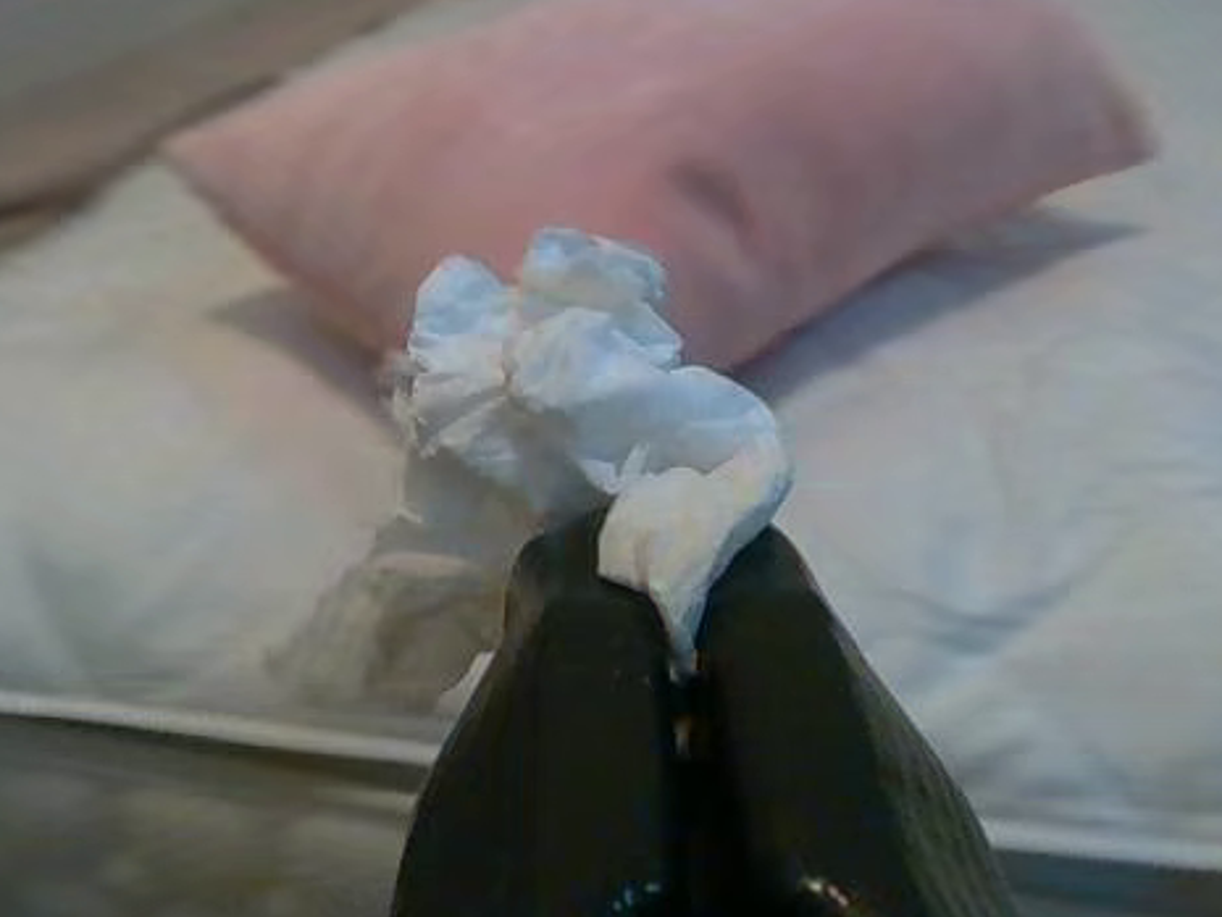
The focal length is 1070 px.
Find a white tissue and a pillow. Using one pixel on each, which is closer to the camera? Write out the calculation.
White tissue: at (550, 382), depth ≈ 9.4 cm
Pillow: at (779, 119), depth ≈ 40.2 cm
Depths: 9.4 < 40.2
Closer to the camera: white tissue
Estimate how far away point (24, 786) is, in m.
0.444
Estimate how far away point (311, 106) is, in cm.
44.3
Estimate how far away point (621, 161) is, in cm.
37.8
